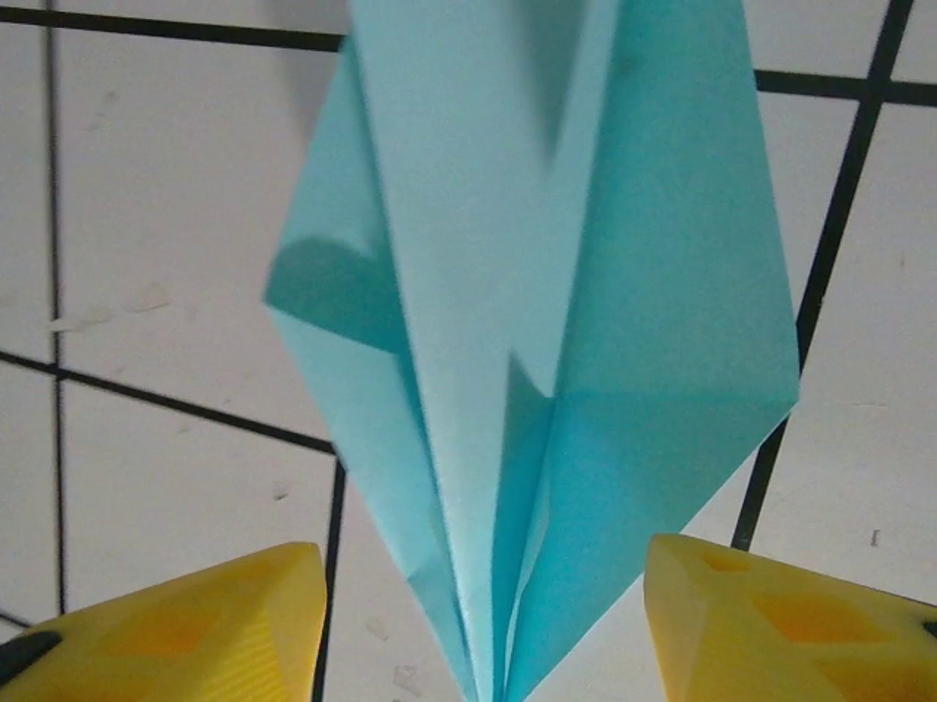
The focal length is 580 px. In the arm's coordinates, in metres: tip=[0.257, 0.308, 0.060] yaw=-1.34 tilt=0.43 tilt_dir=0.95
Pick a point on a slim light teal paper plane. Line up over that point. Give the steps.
Slim light teal paper plane: pixel (596, 255)
Spot straight below the gripper: (516, 507)
Error right in the picture ≈ 0.015 m
Error up in the picture ≈ 0.050 m
Picture right, in the arm's axes = (cos(yaw), sin(yaw)) = (cos(-1.34), sin(-1.34)) = (0.229, -0.973)
Picture up, in the arm's axes = (-sin(yaw), cos(yaw)) = (0.973, 0.229)
Move = error right × picture right + error up × picture up = 0.015 × (0.229, -0.973) + 0.050 × (0.973, 0.229) = (0.052, -0.003) m
New position = tip + move = (0.257, 0.308) + (0.052, -0.003) = (0.309, 0.305) m
Distance to move = √(0.052² + (-0.003)²) = 0.052 m
Already lined up (within 0.02 m)? 0.052 ≥ 0.02, so no
